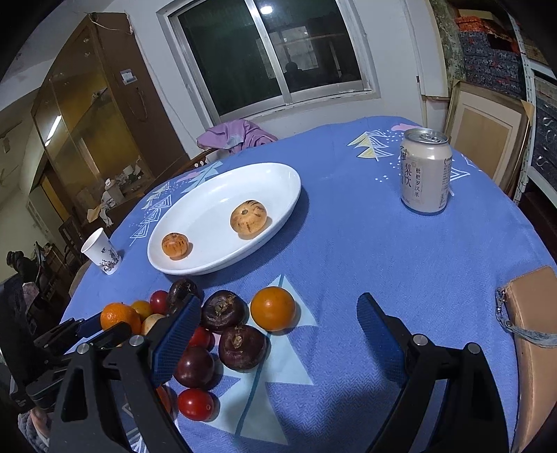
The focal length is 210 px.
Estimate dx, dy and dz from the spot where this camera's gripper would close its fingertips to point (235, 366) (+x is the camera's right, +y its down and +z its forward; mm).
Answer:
(-37, 67, 18)

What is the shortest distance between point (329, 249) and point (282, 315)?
9.9 cm

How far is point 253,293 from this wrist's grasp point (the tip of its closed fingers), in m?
0.093

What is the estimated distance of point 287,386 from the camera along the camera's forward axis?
13.6 cm

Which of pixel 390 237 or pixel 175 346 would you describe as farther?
pixel 390 237

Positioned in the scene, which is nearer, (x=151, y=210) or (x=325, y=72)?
(x=151, y=210)

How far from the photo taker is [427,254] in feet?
0.586

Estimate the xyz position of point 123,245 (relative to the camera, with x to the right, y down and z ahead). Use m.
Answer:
(-0.389, 0.020, 0.427)

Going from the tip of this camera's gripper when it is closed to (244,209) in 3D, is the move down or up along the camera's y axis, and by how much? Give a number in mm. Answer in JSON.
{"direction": "up", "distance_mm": 71}

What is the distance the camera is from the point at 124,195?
117.2cm

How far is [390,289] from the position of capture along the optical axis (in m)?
0.171

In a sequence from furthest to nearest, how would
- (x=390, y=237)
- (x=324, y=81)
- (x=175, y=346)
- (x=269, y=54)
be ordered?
(x=324, y=81) > (x=269, y=54) > (x=390, y=237) > (x=175, y=346)

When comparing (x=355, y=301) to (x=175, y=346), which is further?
(x=355, y=301)

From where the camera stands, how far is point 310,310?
18.3 centimetres

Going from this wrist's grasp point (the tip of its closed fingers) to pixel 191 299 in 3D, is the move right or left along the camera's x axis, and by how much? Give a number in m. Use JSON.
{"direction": "left", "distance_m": 0.047}

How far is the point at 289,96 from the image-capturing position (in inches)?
46.94

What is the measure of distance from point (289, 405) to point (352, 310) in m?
0.095

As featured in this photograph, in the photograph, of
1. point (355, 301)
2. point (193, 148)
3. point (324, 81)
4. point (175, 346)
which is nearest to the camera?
point (175, 346)

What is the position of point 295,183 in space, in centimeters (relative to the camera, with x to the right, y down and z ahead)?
(2.1, -7.7, 29.6)

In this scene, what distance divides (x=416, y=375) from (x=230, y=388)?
0.155 m

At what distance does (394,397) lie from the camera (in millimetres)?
103

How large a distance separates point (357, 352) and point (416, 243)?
13.0cm

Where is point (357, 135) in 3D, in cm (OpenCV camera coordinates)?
(17.8, -23.6, 43.3)

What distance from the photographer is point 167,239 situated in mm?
278

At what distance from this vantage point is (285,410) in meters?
0.121

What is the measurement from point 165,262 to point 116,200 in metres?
1.291

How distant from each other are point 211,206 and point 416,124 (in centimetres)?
52.3
